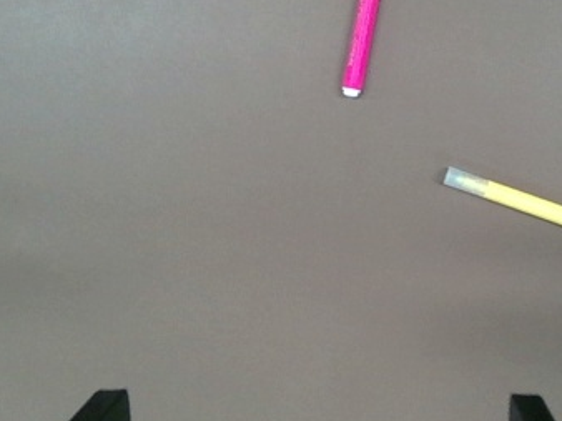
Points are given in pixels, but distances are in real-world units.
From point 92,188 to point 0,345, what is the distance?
0.166 metres

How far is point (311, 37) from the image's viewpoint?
0.526 metres

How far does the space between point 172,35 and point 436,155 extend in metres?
0.241

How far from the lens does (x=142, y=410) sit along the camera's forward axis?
0.608 meters

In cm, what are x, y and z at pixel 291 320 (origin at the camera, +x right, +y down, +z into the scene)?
(1.1, 9.6, 57.4)

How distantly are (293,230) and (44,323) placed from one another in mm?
236

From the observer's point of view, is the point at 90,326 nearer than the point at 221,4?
No

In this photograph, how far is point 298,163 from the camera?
547 mm

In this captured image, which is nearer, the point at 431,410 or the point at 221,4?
the point at 221,4

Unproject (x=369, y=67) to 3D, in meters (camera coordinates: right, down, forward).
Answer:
(0.074, -0.119, 0.524)

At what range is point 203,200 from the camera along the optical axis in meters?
0.563

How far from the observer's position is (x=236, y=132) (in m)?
0.548

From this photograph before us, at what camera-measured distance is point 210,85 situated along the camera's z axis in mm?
544

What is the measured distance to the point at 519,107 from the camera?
1.688ft

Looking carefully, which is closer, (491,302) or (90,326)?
(491,302)

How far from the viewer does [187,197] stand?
0.564m

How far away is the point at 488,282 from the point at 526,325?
0.053m

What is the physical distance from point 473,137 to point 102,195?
31.9 cm

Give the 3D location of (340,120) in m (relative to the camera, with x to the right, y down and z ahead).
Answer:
(0.050, -0.075, 0.536)

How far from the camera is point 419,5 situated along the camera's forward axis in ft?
1.671

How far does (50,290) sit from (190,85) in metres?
0.218
